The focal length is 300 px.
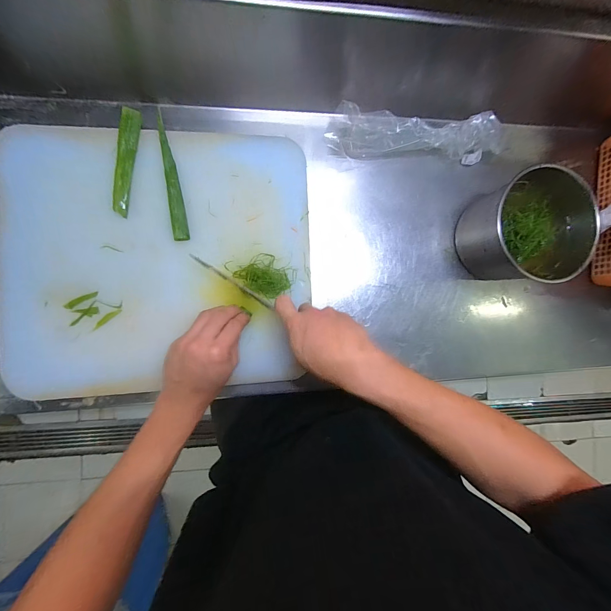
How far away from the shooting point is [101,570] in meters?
0.250

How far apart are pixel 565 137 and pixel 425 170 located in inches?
10.96

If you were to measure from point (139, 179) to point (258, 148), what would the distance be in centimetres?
16.1

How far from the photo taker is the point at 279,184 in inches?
16.29

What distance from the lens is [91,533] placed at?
0.259m

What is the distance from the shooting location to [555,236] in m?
0.441

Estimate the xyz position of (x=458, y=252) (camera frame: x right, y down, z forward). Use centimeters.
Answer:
(25.1, -8.7, 48.7)

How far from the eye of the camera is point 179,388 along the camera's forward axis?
0.321 metres

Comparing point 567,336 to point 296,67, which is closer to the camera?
point 296,67

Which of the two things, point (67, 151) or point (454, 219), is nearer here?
point (67, 151)

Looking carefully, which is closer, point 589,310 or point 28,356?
point 28,356

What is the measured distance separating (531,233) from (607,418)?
1623mm

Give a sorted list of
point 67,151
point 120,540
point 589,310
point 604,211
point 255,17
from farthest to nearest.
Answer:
point 589,310
point 604,211
point 255,17
point 67,151
point 120,540

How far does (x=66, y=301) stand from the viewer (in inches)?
14.63

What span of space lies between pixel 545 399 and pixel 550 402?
0.033 meters

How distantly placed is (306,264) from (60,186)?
0.319 metres

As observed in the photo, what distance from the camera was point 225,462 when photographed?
470 millimetres

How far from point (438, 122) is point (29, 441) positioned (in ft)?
5.865

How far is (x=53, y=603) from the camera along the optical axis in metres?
0.227

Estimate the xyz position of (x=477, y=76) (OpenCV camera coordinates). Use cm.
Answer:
(25.6, -34.0, 44.1)

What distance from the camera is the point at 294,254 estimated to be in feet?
1.374

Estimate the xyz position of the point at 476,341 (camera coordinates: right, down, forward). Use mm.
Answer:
(293, 61, 509)

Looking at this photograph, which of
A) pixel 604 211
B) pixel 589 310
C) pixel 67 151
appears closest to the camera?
pixel 67 151
